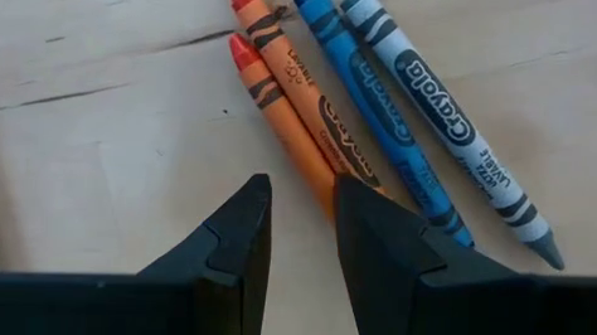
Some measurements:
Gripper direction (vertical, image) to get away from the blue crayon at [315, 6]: down.
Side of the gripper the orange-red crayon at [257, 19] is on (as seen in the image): left
